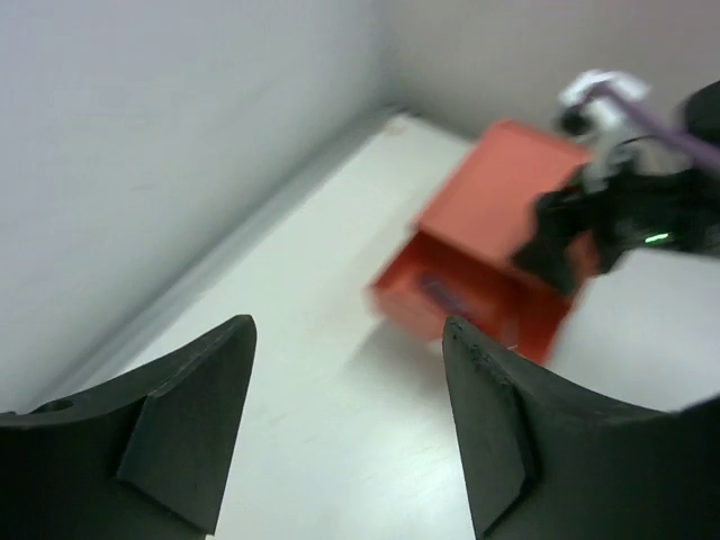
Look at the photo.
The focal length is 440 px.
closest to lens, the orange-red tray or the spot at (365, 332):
the orange-red tray
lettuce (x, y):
not in frame
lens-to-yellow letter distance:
yellow letter not found
